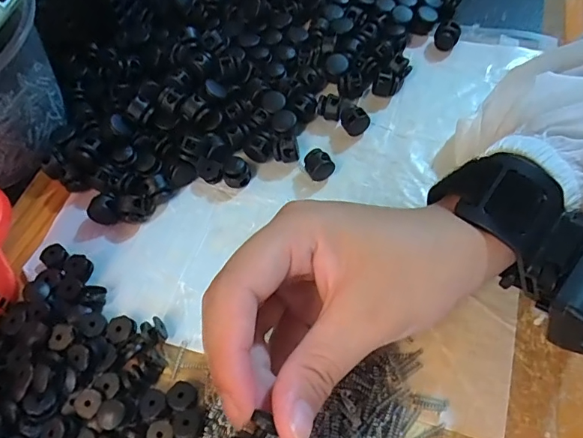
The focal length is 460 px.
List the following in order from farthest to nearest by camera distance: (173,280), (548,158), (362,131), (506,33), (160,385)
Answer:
(506,33)
(362,131)
(173,280)
(160,385)
(548,158)

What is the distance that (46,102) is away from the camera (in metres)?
0.300

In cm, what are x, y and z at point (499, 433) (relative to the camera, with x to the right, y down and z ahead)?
(9.8, 10.1, 21.4)

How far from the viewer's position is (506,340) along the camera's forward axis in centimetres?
23.1

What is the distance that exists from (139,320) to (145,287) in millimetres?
19

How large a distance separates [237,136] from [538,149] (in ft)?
0.552

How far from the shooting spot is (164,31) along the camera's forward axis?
34.4 cm

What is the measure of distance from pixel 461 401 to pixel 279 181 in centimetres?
15.8

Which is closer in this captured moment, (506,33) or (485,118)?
(485,118)

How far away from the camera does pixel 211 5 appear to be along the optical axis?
0.332 m

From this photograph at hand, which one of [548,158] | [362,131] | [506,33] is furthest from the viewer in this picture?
[506,33]

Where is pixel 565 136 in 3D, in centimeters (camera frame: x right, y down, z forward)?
(12.7, -3.8, 21.0)

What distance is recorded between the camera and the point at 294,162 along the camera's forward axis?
289 mm

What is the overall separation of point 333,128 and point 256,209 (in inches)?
2.96

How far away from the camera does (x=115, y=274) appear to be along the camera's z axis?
0.267m

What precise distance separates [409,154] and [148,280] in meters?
0.175

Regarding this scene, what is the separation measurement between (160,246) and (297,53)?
0.159m

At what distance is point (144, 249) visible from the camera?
27.4 centimetres

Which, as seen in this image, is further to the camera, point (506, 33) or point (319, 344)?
point (506, 33)

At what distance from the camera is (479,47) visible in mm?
328

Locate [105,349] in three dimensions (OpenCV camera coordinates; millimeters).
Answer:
(-95, 67, 239)

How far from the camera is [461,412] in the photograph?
219mm

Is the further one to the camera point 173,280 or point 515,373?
point 173,280
